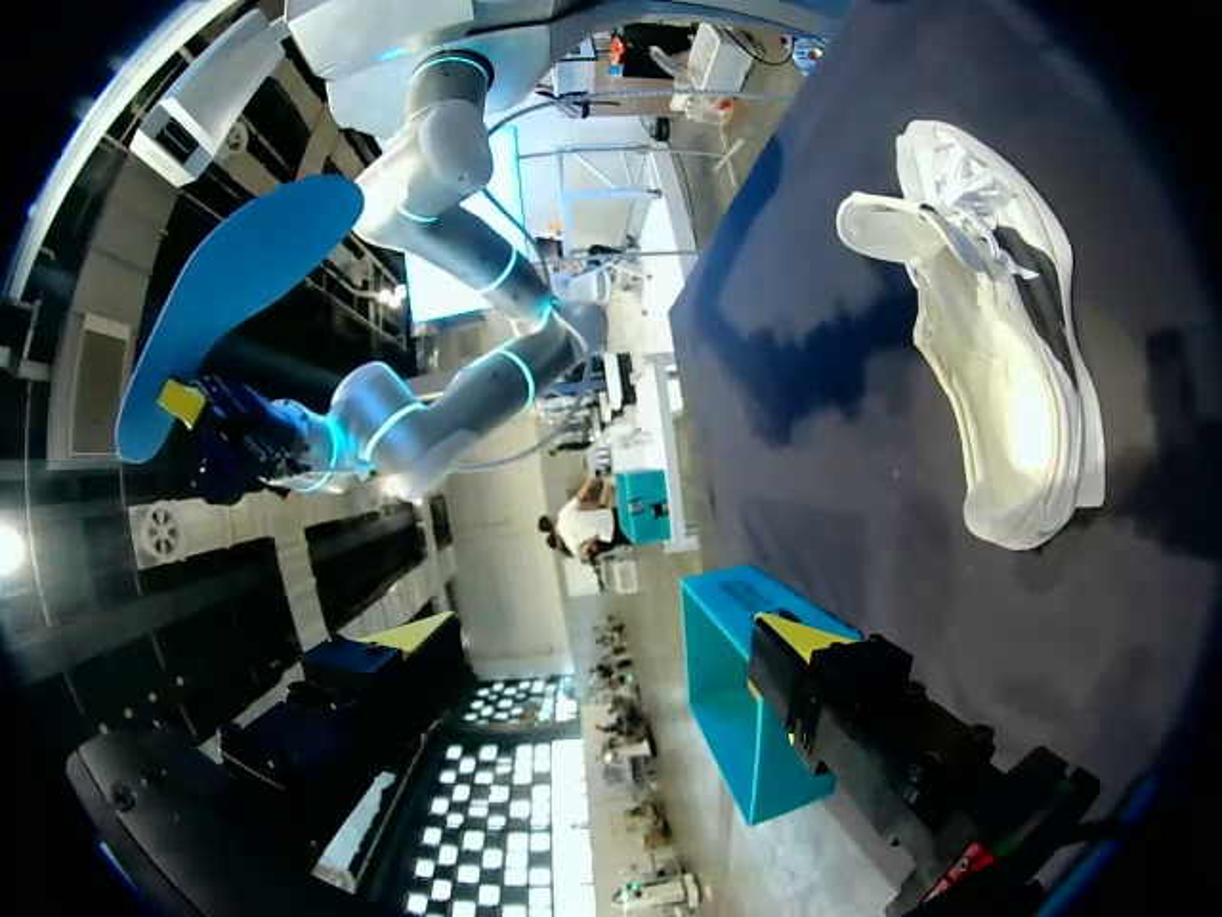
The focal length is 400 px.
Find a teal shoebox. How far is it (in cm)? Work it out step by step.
Pixel: (642, 505)
Opposite edges: (639, 470), (646, 542)
Apparent size = √((646 - 639)² + (542 - 470)²) = 72 px
True size ≈ 29.3 cm
Distance = focal length · true size / apparent size = 400 · 29.3 / 72 = 162.8 cm
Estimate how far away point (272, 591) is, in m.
3.678
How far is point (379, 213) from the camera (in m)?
0.343
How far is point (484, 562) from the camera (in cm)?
788.0
